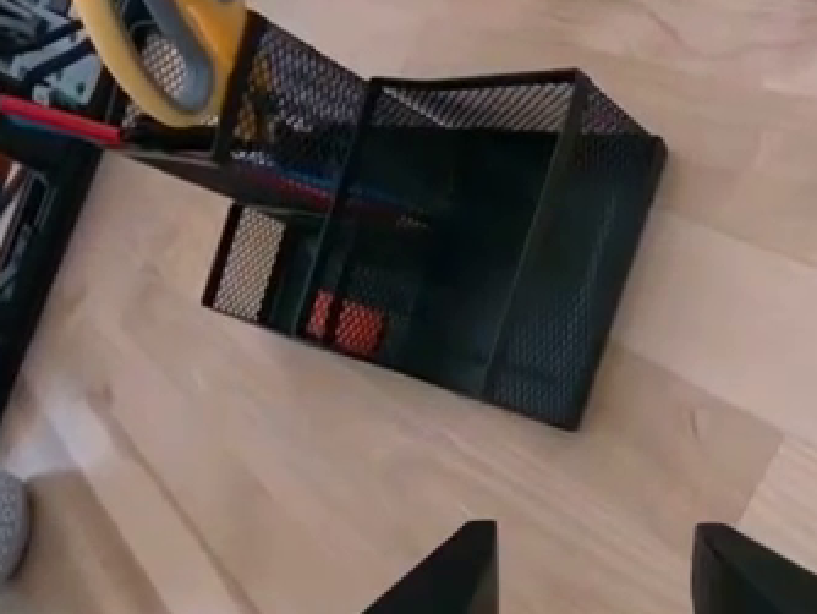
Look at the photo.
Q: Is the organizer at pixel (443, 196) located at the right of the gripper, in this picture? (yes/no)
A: No.
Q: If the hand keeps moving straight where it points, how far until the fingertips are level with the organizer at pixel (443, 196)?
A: 24.6 centimeters.
